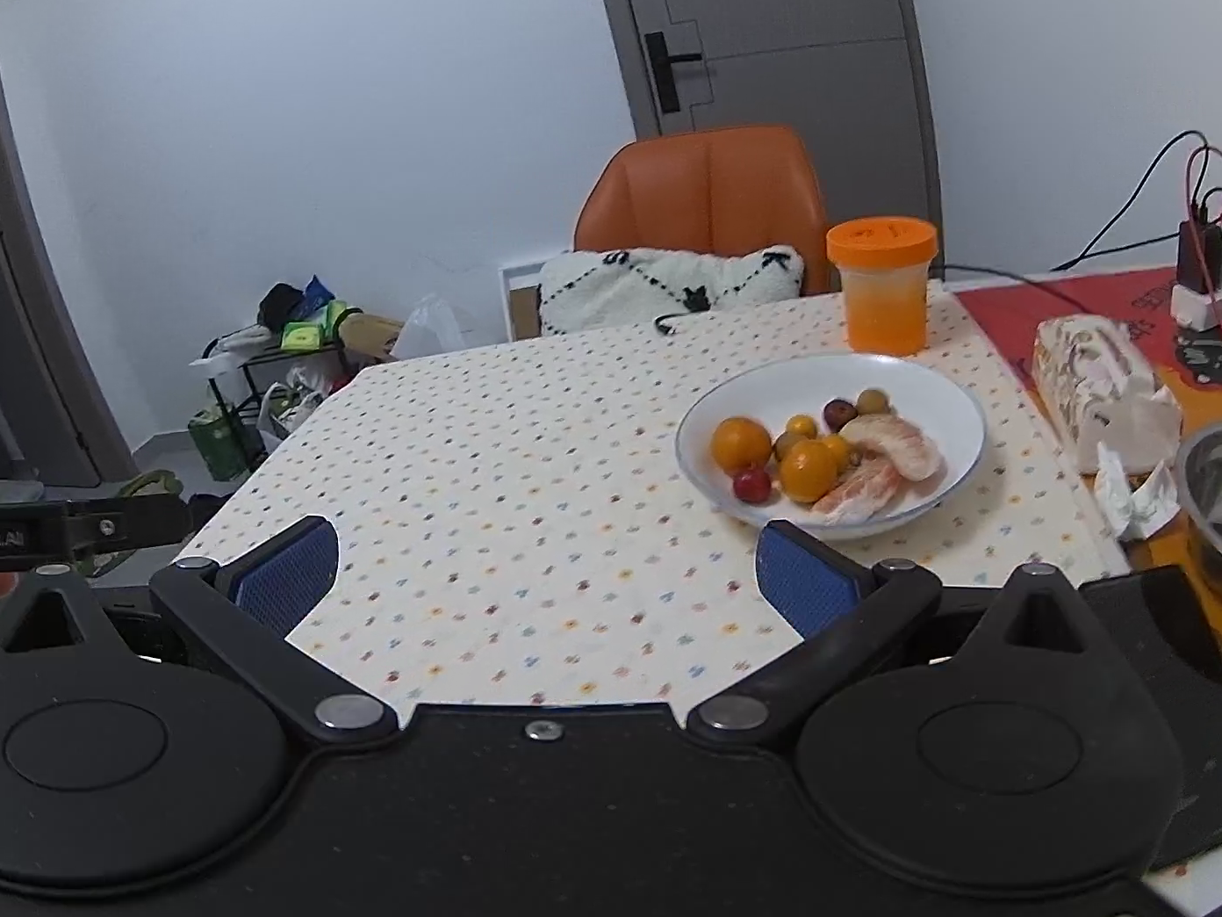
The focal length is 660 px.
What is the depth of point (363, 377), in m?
0.816
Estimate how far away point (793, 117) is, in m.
1.693
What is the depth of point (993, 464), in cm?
36.0
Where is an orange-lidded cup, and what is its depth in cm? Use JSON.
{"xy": [883, 259], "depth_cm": 48.9}
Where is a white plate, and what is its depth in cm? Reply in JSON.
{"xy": [780, 390], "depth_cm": 48.1}
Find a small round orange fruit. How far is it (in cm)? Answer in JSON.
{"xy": [742, 445], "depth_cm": 41.2}
